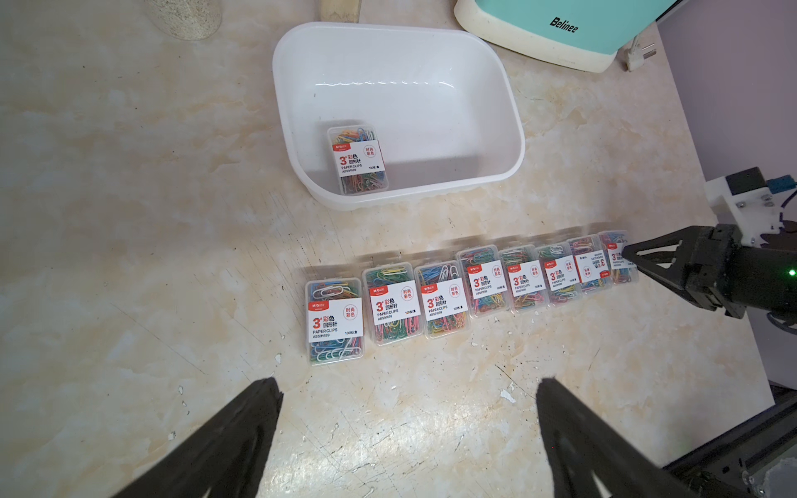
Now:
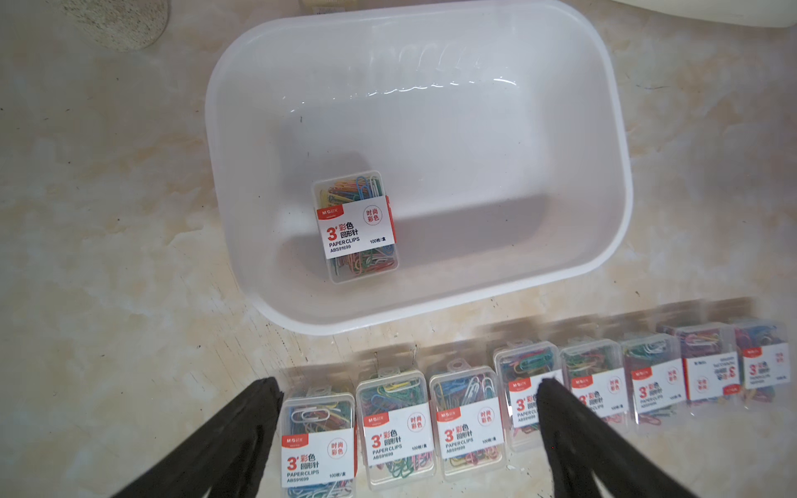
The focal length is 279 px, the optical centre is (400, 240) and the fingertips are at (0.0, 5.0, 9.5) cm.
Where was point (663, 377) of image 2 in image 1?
[563, 267]
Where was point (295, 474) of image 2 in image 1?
[319, 332]
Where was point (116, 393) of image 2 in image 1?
[162, 285]
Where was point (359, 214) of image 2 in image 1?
[360, 150]
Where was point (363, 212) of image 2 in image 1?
[364, 149]
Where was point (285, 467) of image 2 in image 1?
[311, 326]
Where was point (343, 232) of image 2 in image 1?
[350, 160]
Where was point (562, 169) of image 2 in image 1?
[485, 138]
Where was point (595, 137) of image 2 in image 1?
[501, 111]
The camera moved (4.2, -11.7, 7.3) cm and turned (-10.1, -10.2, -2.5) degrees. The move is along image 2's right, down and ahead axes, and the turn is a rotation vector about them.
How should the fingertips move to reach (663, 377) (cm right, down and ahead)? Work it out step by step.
Match in image 1: (563, 267)
Lens distortion: small
Corrected for the turn = (563, 267) rotated by (10.1, 10.2, 2.5) degrees = (637, 227)
Shift in y = 227 − 377 = -150 px
Pixels from centre = 227 − 240 = -13 px
Depth = (focal length × move down − pixels from centre × move ahead) ÷ shift = (279 × (-11.7) − (-13) × 7.3) ÷ (-150) = (-3264.3 − (-94.9)) ÷ (-150) = -3169.4 ÷ (-150) = 21.1 cm
Right of the camera ≈ 19.9 cm
Down from the camera ≈ 9.8 cm
From the fingertips = (right, down, depth) − fingertips = (19.9, 9.8, 21.1) − (0.0, 5.0, 9.5) = (19.9, 4.8, 11.6) cm
Between the fingers? no
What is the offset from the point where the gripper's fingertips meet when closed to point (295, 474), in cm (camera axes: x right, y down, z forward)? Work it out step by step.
Match in image 1: (319, 332)
Lens distortion: small
Corrected for the turn = (319, 332) rotated by (10.1, 10.2, 2.5) degrees = (370, 275)
Shift in y = 275 − 474 = -199 px
Pixels from centre = 275 − 240 = 35 px
Depth = (focal length × move down − pixels from centre × move ahead) ÷ shift = (279 × (-11.7) − 35 × 7.3) ÷ (-199) = (-3264.3 − 255.5) ÷ (-199) = -3519.8 ÷ (-199) = 17.7 cm
Right of the camera ≈ -6.7 cm
Down from the camera ≈ 14.0 cm
From the fingertips = (right, down, depth) − fingertips = (-6.7, 14.0, 17.7) − (0.0, 5.0, 9.5) = (-6.7, 9.0, 8.2) cm
Between the fingers? no
